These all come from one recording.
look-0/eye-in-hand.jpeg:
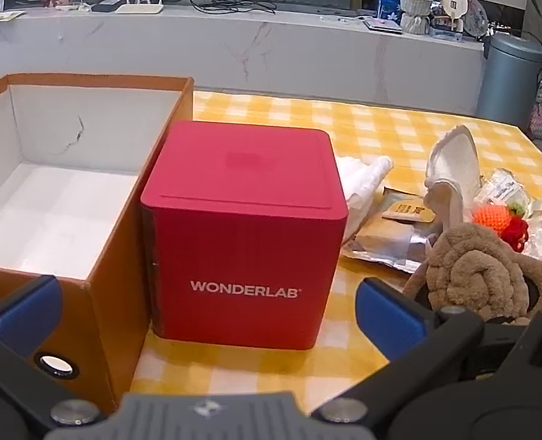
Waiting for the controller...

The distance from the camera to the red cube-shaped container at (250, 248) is 25.8 cm.
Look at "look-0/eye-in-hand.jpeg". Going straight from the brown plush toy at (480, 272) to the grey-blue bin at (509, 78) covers 157.4 cm.
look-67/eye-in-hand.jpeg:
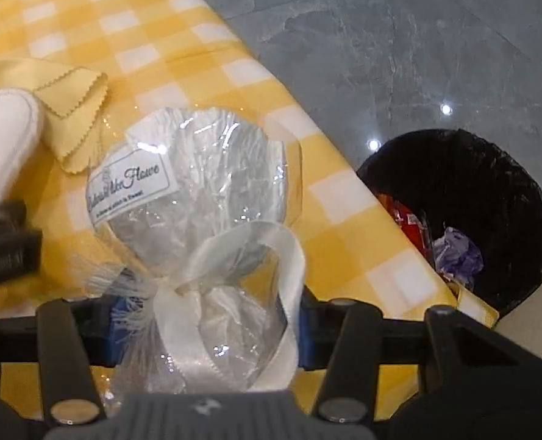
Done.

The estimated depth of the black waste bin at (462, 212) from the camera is 54.9 cm.
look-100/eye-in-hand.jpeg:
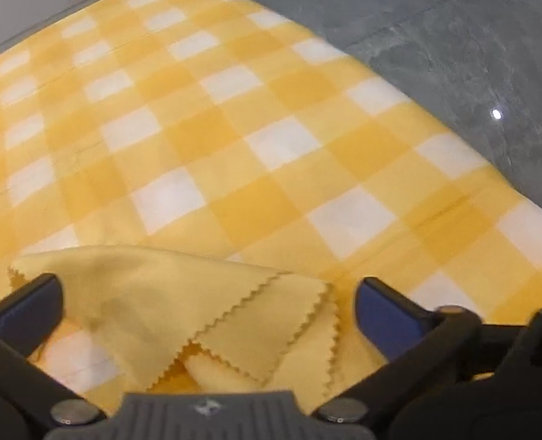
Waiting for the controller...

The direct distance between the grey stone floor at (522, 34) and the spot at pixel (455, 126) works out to 39.7 cm.
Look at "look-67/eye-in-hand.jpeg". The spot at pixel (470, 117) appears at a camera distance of 84.8 cm.
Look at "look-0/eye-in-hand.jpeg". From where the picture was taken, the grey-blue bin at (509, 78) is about 152.4 cm away.
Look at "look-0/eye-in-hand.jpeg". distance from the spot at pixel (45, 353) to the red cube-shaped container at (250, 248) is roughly 12.9 cm
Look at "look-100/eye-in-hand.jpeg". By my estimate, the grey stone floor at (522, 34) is 89.1 cm from the camera.
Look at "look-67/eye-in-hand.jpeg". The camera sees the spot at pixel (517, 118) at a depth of 85.8 cm.
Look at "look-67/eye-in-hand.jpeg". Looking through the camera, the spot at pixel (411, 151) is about 51.5 cm away.
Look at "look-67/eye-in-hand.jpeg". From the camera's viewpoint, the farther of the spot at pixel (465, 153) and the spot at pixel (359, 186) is the spot at pixel (465, 153).
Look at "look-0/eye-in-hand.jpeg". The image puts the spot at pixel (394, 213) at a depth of 40.6 cm.
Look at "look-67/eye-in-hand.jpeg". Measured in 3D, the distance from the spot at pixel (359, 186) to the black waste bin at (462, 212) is 36.1 cm.
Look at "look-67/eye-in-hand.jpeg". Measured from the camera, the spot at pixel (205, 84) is 28.4 cm away.
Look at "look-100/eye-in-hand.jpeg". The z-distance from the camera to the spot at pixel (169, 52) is 28.0 cm.
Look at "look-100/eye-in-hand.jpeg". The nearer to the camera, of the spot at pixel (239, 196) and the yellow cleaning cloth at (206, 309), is the yellow cleaning cloth at (206, 309).
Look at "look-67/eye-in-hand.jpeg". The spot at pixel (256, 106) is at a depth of 27.4 cm.
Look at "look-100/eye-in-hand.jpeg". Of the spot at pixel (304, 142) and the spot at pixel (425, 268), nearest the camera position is the spot at pixel (425, 268).
